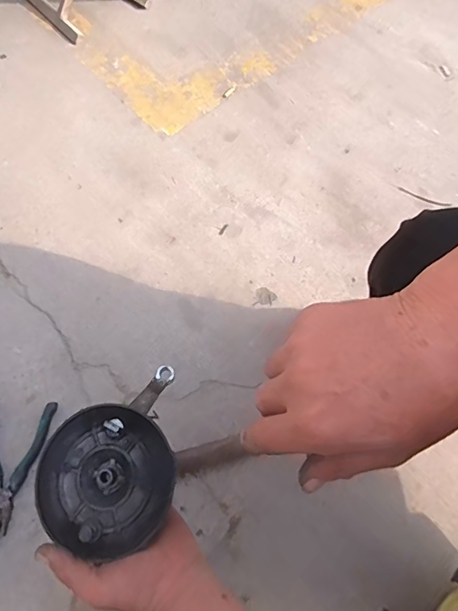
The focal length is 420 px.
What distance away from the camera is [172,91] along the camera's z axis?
0.974m

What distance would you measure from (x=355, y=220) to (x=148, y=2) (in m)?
0.832

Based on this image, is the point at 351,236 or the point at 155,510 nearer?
the point at 155,510

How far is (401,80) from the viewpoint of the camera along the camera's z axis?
105.4 cm

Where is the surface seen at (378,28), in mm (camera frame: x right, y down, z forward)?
(404, -752, 1107)

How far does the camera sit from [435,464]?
0.751 metres

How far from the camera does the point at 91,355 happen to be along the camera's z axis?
0.753 meters

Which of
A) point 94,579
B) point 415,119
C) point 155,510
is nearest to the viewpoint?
point 94,579

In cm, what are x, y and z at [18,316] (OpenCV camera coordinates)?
(-38.8, 1.8, 75.6)

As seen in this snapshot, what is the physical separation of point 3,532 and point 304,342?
24.56 inches

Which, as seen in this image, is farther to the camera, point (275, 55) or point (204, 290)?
point (275, 55)

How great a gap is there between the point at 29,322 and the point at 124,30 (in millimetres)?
821

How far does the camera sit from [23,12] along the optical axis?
3.352 ft

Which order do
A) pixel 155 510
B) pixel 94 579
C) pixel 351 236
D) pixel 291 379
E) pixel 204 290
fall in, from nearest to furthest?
pixel 291 379
pixel 94 579
pixel 155 510
pixel 204 290
pixel 351 236

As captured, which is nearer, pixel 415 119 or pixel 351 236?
pixel 351 236

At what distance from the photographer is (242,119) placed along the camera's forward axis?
96.0 centimetres

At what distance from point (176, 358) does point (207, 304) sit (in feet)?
0.388

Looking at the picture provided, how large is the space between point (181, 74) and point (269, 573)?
102.3 centimetres

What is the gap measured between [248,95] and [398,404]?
0.942m

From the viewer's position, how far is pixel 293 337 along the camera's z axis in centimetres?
25.9

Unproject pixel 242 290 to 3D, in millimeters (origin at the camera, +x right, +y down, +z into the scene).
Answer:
(24, -32, 821)

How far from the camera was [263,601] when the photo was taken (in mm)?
661

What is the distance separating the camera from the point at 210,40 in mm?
1028
